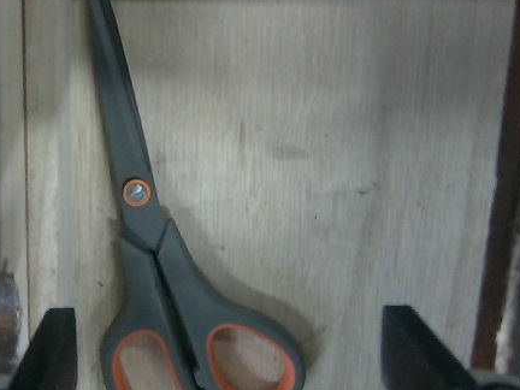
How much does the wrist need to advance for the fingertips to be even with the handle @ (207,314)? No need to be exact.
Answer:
58 mm
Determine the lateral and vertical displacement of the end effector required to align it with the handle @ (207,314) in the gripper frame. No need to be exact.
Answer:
left 3 mm, down 24 mm
